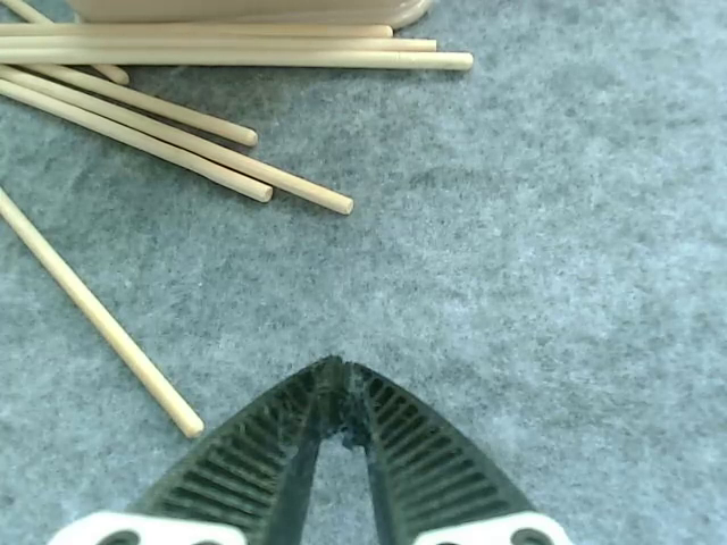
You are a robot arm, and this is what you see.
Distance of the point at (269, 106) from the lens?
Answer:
18.5cm
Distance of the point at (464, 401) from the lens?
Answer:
14.4cm
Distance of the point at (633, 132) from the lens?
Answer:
16.4cm
